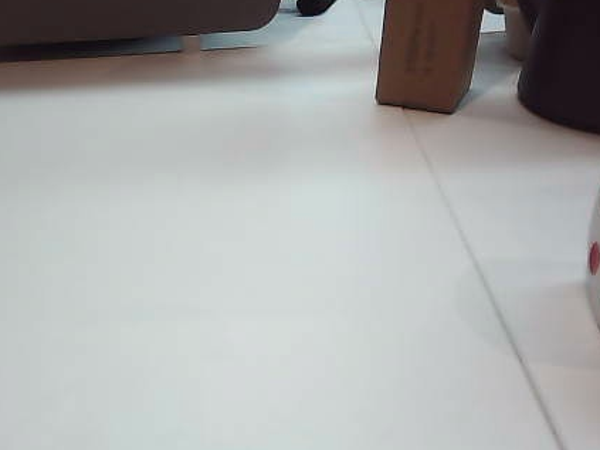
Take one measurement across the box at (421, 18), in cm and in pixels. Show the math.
Actual size: about 7.5 cm
Endpoints: (385, 14), (480, 25)
Apparent size = sqrt((480 - 385)^2 + (25 - 14)^2) = 96 px
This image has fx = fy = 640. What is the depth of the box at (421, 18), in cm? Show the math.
Distance = focal length * actual size / apparent size = 640 * 7.5 / 96 = 50.0 cm
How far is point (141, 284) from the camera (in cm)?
37.4
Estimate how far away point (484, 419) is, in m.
0.277
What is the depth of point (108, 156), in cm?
52.3
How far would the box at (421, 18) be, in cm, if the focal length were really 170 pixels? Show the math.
Distance = focal length * actual size / apparent size = 170 * 7.5 / 96 = 13.3 cm
